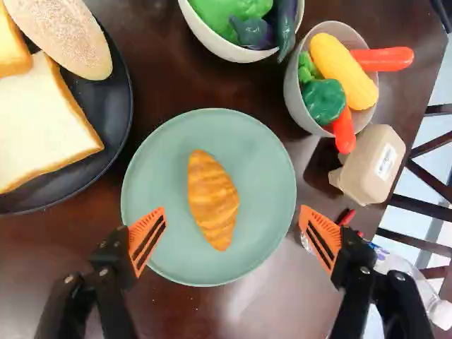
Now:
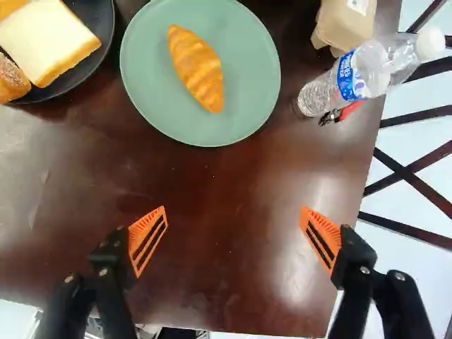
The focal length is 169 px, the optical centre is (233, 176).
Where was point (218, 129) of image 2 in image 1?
[217, 261]
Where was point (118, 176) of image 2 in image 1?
hidden
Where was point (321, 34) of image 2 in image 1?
[341, 182]
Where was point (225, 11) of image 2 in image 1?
[258, 138]
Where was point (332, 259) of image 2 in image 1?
on the gripper
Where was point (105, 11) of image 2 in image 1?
[119, 108]
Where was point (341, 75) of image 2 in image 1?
hidden
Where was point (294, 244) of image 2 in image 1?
out of view
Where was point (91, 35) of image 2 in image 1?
[92, 144]
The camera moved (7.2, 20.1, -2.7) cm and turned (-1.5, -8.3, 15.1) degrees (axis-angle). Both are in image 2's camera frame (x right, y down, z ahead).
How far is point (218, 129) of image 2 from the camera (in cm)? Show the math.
Match in image 1: (217, 261)
Lens distortion: small
With the camera's turn undone = (217, 261) rotated by (1.5, 8.3, -15.1) degrees = (263, 254)
Parallax in y = 254 - 129 = 125 px
Pixels from centre = 254 - 176 = 78 px
Depth = (focal length × move down - pixels from centre × move ahead) / parallax = (169 × 20.1 - 78 × (-2.7)) / 125 = (3396.9 - (-210.6)) / 125 = 3607.5 / 125 = 28.9 cm
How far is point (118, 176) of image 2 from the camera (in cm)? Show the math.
Match in image 1: hidden, so can't triangulate
Estimated depth ≈ 26.5 cm
